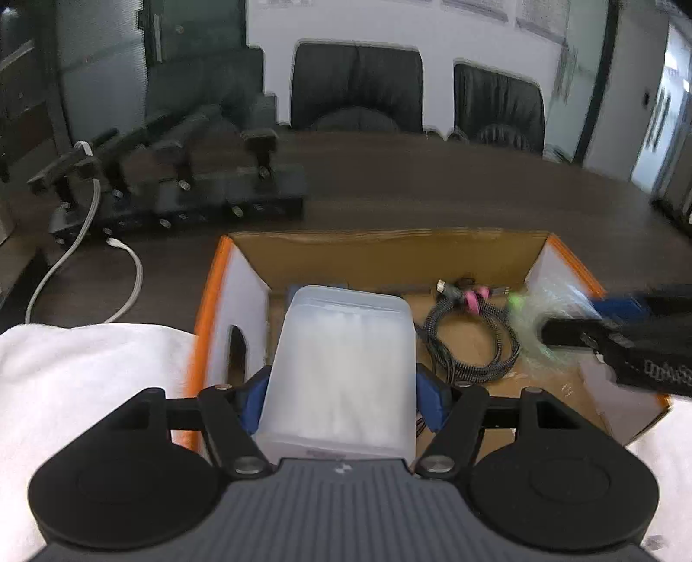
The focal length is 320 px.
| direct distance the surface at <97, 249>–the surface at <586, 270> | 0.69 meters |
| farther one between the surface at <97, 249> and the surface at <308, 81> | the surface at <308, 81> |
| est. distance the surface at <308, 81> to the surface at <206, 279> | 0.96 meters |
